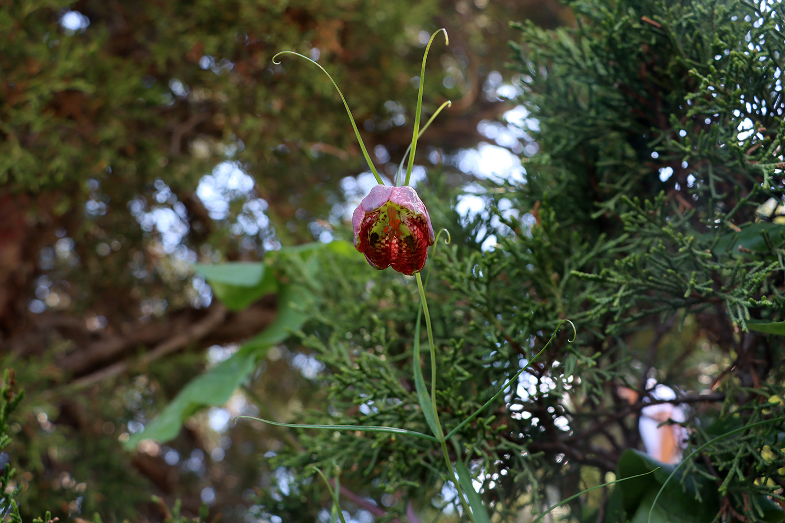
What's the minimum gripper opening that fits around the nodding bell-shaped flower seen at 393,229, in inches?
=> 1.2 in wide.
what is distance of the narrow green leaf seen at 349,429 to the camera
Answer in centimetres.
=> Looks like 23.3 cm.
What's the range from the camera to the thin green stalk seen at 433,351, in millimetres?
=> About 232 mm.
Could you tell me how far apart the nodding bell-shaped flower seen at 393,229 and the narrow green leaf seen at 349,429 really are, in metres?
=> approx 0.075 m
